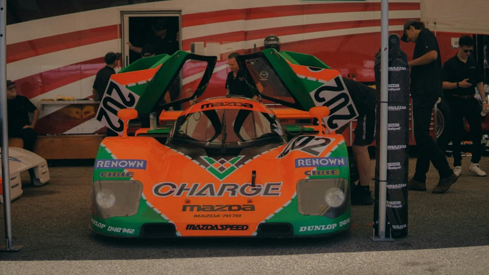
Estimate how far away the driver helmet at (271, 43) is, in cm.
949.6
